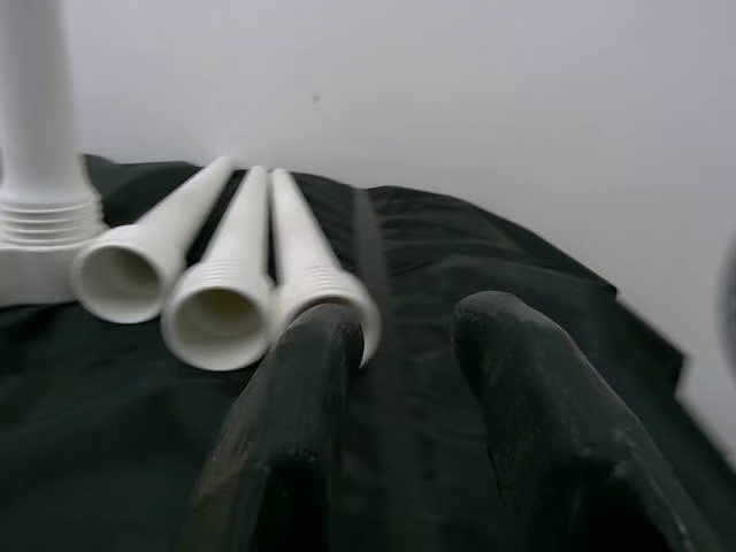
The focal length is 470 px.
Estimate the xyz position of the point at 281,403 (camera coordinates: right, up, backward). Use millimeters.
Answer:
(-12, -18, -62)

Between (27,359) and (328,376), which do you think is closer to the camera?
(328,376)

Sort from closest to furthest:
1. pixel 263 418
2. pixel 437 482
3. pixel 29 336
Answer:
pixel 263 418
pixel 437 482
pixel 29 336

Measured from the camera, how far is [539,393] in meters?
0.064

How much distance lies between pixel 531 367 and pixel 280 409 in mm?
36

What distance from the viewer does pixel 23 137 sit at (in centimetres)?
23.6

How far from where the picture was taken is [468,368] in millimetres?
91

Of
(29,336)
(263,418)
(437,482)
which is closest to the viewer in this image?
(263,418)

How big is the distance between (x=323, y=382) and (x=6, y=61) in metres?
0.259

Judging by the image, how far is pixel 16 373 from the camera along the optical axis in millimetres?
186

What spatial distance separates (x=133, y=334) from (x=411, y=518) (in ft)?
0.512

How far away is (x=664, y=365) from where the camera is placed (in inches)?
8.70

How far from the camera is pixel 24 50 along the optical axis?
22.6cm

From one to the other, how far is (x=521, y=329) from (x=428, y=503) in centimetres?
9.7

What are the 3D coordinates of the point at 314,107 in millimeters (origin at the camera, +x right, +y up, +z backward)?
(-69, 203, -580)

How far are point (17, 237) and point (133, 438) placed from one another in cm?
15.1

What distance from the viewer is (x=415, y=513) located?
0.144 metres

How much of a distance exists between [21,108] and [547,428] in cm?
28.1

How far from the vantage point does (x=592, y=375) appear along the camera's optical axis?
2.54 inches

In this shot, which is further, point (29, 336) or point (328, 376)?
point (29, 336)

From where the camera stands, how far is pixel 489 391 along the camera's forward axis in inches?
3.10

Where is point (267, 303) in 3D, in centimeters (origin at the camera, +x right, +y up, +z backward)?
(-4.5, -1.4, -20.2)

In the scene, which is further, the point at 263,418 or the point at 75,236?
the point at 75,236
